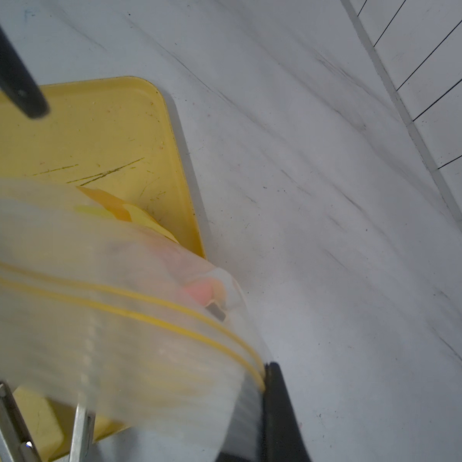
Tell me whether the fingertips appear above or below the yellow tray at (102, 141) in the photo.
below

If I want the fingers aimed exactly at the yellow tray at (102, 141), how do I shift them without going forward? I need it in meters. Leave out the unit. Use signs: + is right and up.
-0.168, 0.046

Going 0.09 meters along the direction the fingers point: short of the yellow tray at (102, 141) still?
yep

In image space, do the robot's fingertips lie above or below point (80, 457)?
above

